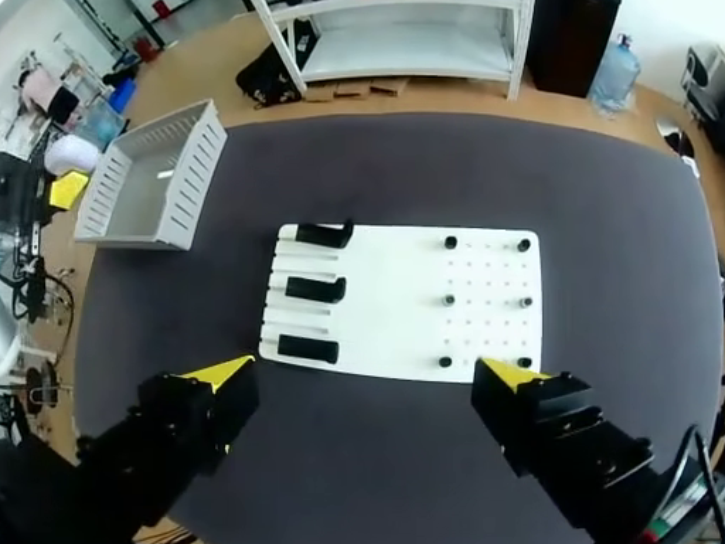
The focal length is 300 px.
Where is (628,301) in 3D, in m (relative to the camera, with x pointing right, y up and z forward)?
(0.304, -0.038, 0.243)

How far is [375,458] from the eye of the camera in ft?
0.866

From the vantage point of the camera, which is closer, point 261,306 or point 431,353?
point 431,353

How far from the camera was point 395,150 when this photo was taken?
1.168ft

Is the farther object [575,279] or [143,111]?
[143,111]

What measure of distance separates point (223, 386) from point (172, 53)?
13.694 ft

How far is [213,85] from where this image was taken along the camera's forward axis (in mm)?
1755

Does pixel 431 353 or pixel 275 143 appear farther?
pixel 275 143

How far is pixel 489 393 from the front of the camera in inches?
3.52

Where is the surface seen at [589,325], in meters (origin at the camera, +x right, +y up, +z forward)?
(0.242, -0.061, 0.250)

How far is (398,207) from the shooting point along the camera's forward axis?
333mm

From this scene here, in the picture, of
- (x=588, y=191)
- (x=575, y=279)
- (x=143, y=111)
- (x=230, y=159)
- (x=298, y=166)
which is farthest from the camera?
(x=143, y=111)

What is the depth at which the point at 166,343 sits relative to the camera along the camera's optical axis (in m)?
0.350

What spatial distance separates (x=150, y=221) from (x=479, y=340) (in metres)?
0.532

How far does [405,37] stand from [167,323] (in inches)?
66.43

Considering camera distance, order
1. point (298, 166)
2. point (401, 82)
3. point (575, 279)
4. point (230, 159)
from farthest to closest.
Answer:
point (401, 82) > point (230, 159) > point (298, 166) > point (575, 279)

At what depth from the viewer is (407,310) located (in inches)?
11.59

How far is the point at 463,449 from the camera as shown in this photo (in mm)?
249

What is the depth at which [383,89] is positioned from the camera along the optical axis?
1323 mm

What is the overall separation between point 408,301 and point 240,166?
0.318 meters

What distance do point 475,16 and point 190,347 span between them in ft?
6.311

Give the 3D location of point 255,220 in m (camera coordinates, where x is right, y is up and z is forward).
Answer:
(-0.140, 0.066, 0.371)

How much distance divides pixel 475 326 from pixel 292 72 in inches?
61.89
